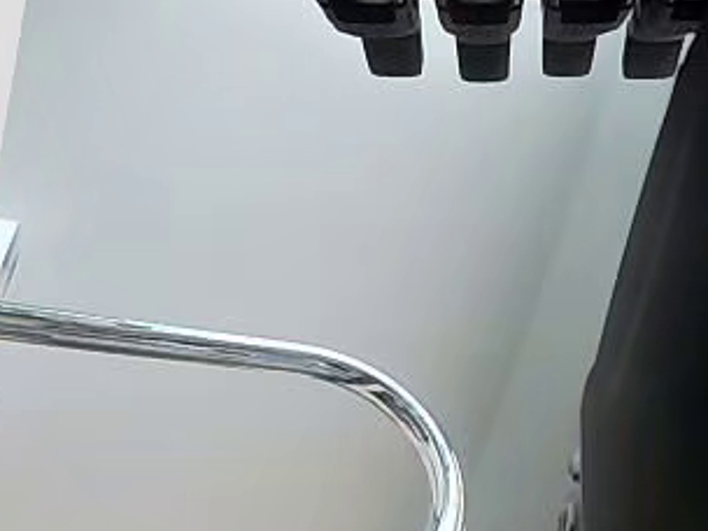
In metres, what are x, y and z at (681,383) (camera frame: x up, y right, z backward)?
(-0.009, 0.025, -0.050)

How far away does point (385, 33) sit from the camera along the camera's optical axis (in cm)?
15.1

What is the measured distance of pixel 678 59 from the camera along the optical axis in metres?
0.120

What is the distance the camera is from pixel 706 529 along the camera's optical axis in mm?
50

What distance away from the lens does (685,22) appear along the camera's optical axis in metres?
0.096

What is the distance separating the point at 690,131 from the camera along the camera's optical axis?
0.048 meters

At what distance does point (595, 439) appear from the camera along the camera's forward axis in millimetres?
60

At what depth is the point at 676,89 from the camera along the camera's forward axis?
51mm

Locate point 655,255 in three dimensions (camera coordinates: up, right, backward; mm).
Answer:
(1, 24, -52)

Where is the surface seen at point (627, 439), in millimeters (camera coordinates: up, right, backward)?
(-14, 22, -55)

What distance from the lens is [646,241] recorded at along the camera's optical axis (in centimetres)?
5.4

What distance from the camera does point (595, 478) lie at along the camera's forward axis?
0.060 meters
